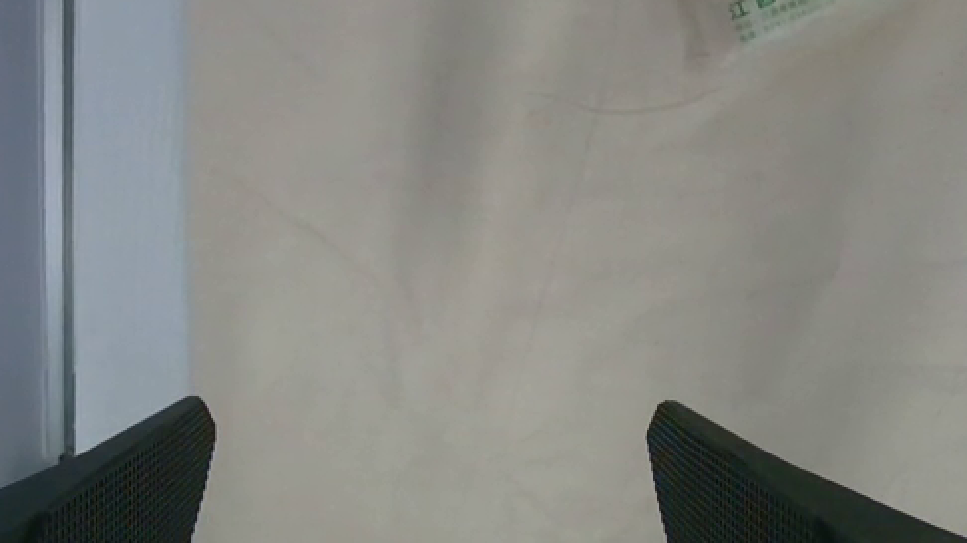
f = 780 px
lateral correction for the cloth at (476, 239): right
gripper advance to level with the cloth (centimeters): 13
